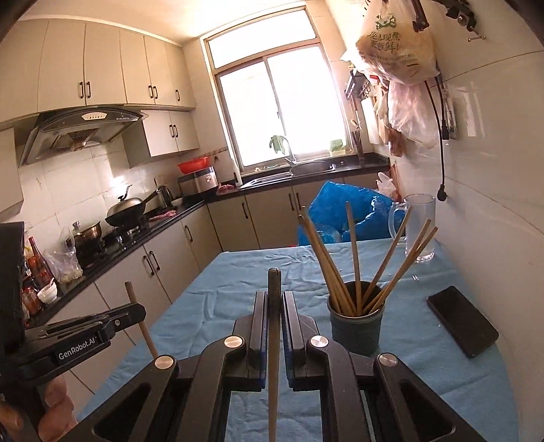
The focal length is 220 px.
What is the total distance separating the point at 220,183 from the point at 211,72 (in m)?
1.250

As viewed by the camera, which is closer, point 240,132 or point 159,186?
point 159,186

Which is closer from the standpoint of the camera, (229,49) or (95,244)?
(95,244)

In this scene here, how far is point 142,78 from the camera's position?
1317 millimetres

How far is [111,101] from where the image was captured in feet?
3.459

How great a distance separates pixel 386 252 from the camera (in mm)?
531

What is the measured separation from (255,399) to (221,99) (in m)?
2.445

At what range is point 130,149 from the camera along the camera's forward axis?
5.141 ft

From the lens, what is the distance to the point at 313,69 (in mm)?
1758

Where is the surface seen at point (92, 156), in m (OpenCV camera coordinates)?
(-1.376, -0.532, 1.254)

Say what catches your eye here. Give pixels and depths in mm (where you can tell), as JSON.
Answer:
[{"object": "black phone", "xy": [462, 321]}, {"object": "dark grey holder", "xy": [356, 330], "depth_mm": 249}, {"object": "clear glass mug", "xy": [418, 228]}, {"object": "table", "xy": [238, 279], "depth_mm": 587}]

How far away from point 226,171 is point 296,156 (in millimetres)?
723

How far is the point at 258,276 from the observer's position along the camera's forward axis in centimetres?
58.3

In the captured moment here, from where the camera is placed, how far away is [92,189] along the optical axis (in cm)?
126.0

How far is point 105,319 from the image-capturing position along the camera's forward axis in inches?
5.11

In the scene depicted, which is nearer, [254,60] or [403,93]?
[403,93]

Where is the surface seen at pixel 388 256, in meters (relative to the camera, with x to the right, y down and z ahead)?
(0.159, 0.046, 0.273)

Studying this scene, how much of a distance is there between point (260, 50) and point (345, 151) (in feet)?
4.488
